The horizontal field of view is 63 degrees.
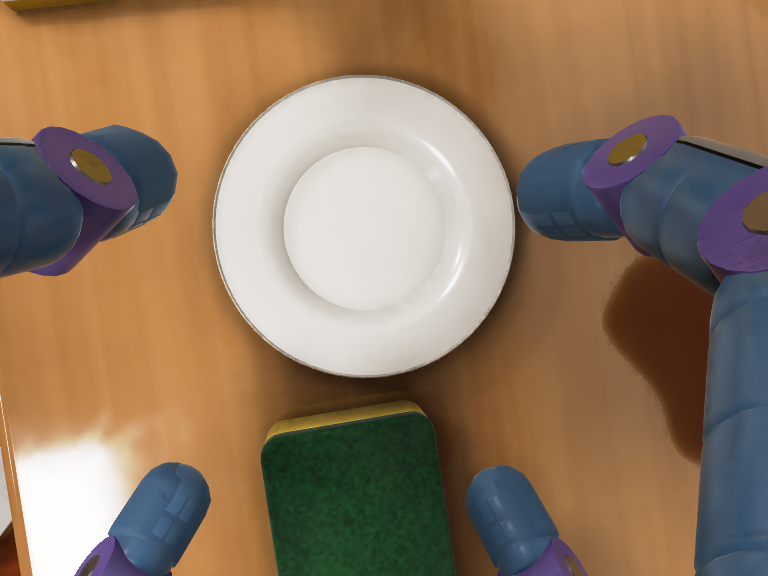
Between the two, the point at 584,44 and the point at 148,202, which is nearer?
the point at 148,202

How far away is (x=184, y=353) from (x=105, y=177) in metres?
0.15

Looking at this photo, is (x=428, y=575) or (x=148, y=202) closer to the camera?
(x=148, y=202)

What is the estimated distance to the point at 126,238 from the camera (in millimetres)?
253

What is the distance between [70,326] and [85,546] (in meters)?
0.09

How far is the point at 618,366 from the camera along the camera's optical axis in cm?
27.2

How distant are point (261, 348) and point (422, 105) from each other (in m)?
0.12

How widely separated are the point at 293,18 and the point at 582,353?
18.7 centimetres

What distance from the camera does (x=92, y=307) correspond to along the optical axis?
0.25 metres

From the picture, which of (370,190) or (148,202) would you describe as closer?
(148,202)

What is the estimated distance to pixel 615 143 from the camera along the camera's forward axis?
0.409 feet

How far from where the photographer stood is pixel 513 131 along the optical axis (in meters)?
0.27

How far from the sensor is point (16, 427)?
0.25 meters

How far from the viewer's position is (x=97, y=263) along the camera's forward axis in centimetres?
25.2

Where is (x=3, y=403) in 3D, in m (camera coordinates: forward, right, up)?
(0.249, -0.151, -0.046)

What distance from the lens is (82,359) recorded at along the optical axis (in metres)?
0.25

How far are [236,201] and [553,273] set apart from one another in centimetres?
13.6

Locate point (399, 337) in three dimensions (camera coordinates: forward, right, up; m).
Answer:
(0.250, 0.006, -0.020)

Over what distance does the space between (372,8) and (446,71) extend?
4.0 cm

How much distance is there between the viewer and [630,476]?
0.27 meters

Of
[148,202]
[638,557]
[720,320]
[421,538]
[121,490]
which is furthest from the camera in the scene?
[638,557]

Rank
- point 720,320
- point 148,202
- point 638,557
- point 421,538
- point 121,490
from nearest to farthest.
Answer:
point 720,320 → point 148,202 → point 421,538 → point 121,490 → point 638,557

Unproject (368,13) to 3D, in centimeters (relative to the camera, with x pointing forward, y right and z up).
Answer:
(26.2, -0.6, 11.5)
